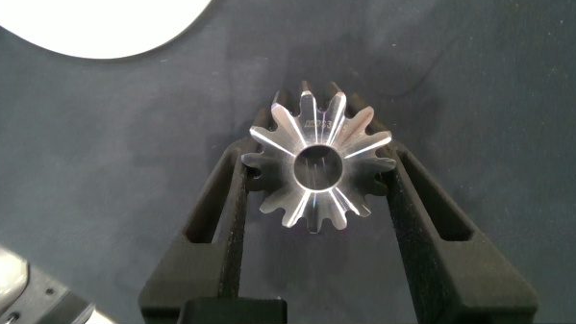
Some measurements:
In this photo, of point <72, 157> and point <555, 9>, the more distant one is point <72, 157>.
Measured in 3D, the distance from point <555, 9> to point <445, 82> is 1.8 in.
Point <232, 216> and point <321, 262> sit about 4.6 in from each other.
